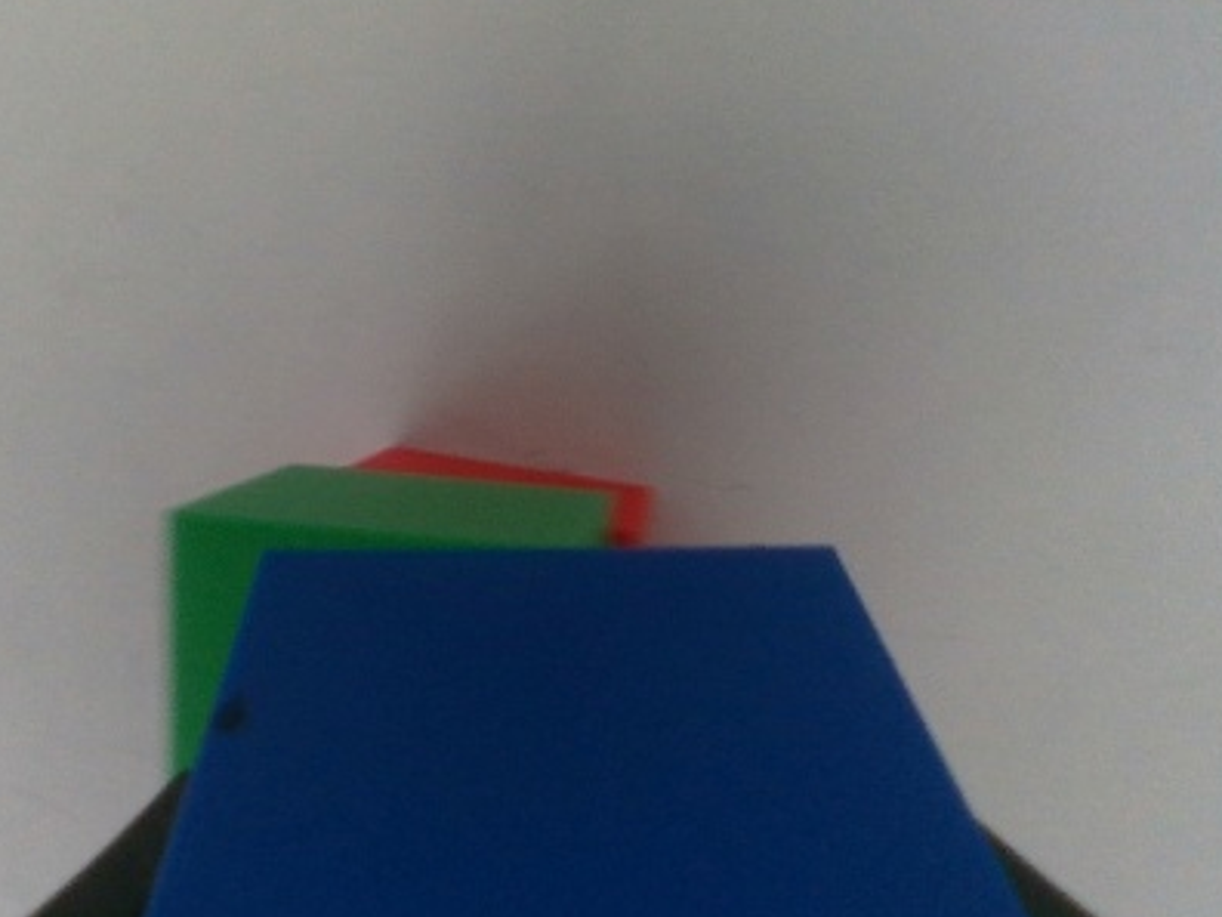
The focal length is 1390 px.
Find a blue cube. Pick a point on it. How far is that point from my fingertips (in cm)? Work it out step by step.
Where the fingertips would meet: pixel (540, 896), depth: about 11.9 cm
Blue cube: pixel (581, 838), depth: about 8.9 cm
Forward = object depth - fingertip depth = 8.9 - 11.9 = -3.0 cm
Right of the fingertips: about 0.1 cm
Down from the fingertips: about -1.2 cm
Straight-line distance = sqrt(forward^2 + right^2 + down^2) = sqrt((-3.0)^2 + 0.1^2 + (-1.2)^2) = 3.2 cm
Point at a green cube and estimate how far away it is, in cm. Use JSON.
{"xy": [307, 507], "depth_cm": 16.9}
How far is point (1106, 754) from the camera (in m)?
0.244
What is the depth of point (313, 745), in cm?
9.8
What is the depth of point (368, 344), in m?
0.258
